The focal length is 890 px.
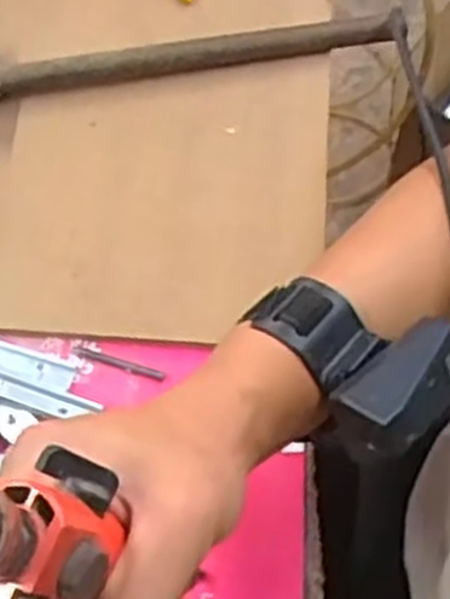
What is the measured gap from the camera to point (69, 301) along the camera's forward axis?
53.4 cm

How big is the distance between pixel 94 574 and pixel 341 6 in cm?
131.5

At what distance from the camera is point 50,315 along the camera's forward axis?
0.532m

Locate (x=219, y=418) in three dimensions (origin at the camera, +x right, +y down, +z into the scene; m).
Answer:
(-0.002, 0.047, 0.369)

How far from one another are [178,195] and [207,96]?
0.244ft

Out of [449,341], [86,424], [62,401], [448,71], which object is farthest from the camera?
[448,71]

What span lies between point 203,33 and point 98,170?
12.7 centimetres

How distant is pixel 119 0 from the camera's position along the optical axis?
629 millimetres

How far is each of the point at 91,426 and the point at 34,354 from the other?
7.48 inches

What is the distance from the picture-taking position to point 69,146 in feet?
1.904

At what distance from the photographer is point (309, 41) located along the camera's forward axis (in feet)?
1.941

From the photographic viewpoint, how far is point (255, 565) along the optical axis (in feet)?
1.577

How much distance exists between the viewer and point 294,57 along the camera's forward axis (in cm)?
59.3

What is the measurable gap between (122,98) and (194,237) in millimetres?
117

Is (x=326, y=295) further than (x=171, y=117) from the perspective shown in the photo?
No

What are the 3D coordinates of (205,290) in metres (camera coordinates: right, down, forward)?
(-0.012, -0.006, 0.526)

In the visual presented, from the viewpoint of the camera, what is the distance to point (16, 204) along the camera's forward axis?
1.848 ft

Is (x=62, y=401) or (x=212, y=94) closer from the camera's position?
(x=62, y=401)

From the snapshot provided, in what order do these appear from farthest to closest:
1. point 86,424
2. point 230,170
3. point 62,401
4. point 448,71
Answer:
1. point 448,71
2. point 230,170
3. point 62,401
4. point 86,424

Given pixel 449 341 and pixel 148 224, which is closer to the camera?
pixel 449 341

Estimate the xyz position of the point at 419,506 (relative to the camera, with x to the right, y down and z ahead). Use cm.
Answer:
(10.0, 10.6, 47.9)

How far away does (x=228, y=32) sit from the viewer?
59.5 cm

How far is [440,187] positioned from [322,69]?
0.605 ft
